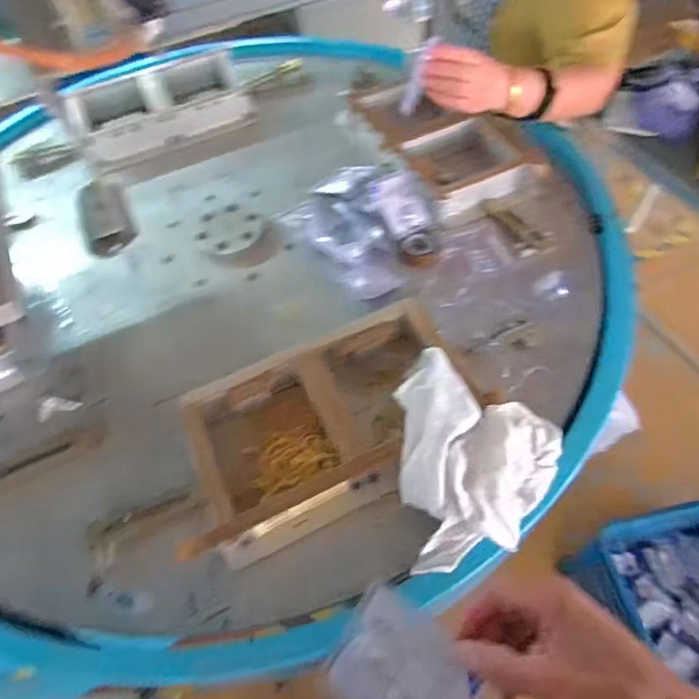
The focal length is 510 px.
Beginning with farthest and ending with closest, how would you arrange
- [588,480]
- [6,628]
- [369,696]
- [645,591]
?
[588,480], [645,591], [6,628], [369,696]

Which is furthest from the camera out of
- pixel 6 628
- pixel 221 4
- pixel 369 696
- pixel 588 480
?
pixel 588 480

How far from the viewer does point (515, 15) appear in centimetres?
88.3

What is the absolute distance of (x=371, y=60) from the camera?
113.9 centimetres

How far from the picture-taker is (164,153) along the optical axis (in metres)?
0.992

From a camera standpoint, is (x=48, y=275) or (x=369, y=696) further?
(x=48, y=275)

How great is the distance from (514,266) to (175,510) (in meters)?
0.573

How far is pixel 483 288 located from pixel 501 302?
0.048 m

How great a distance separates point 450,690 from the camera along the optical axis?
343mm

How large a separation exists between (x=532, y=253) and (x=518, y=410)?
314mm

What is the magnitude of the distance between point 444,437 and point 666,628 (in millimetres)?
1125

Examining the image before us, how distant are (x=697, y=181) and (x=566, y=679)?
43.77 inches

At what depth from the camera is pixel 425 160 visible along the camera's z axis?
858 mm

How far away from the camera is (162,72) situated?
3.414ft

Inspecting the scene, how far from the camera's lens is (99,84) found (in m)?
1.012

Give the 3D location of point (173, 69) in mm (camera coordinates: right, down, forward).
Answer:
(-366, -581, 1056)

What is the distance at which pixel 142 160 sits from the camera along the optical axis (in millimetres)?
964

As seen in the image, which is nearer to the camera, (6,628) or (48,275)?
(6,628)

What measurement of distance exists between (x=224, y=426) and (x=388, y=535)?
235 millimetres

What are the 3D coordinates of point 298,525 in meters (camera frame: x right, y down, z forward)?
(-0.058, 0.201, 0.583)

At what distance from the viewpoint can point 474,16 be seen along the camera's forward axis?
0.973 meters

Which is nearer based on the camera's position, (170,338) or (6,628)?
(6,628)

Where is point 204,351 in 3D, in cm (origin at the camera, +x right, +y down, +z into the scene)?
(-21.5, 0.3, 75.2)
